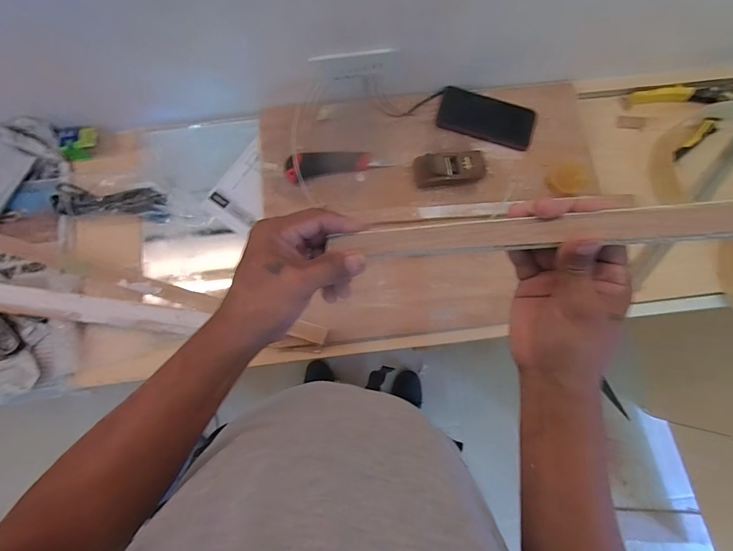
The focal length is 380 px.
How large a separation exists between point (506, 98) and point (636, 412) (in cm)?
122.1

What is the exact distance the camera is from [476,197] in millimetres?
603

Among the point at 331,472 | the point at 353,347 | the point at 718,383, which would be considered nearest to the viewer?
the point at 331,472

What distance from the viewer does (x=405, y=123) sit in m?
0.619

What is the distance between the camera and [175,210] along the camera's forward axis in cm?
58.3

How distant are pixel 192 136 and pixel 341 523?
609 millimetres

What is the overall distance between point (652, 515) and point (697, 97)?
1.291 meters

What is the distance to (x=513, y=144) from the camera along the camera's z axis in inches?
24.06

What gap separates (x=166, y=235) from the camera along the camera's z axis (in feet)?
1.990

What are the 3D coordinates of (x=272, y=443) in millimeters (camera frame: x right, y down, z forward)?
(-71, 125, 282)

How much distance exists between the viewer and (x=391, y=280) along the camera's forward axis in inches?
22.27

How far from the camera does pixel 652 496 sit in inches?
48.26

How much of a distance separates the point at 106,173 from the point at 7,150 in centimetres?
14.4

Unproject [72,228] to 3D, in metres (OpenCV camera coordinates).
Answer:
(-0.455, -0.072, 0.585)

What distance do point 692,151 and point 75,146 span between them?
1.014 meters

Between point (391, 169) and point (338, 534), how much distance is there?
0.510 metres

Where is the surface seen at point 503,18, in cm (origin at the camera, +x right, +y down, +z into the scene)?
(22.7, -42.4, 62.3)

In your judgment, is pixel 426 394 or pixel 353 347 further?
pixel 426 394

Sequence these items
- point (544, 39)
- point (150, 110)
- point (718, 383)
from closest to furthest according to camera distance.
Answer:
point (544, 39) → point (150, 110) → point (718, 383)

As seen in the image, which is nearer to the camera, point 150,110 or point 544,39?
point 544,39

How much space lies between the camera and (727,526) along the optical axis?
3.617 feet

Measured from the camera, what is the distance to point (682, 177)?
634 millimetres
